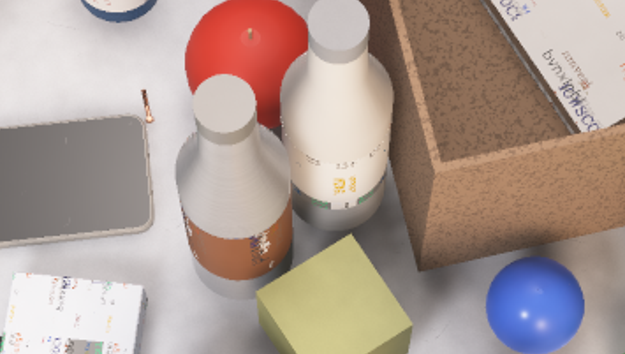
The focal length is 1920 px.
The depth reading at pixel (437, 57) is 1176 millimeters.
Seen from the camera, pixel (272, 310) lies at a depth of 1060 millimeters.
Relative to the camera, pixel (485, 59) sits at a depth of 1176 millimeters.
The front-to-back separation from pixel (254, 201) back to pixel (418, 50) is 191 millimeters.
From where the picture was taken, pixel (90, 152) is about 1150 millimeters away.
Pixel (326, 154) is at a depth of 1021 millimeters.
